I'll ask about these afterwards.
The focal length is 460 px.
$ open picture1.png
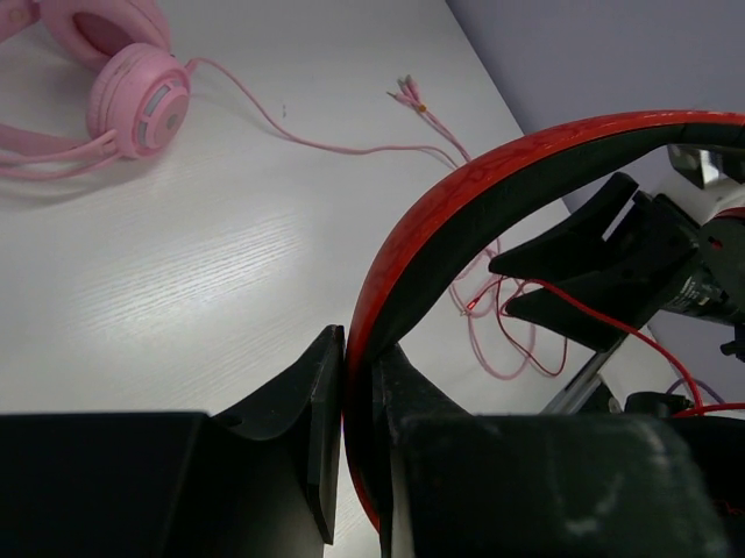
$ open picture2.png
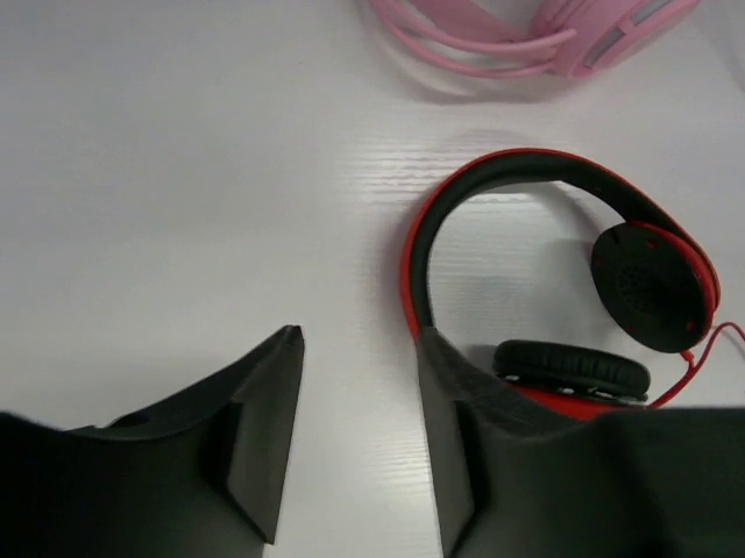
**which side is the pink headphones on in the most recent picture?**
right

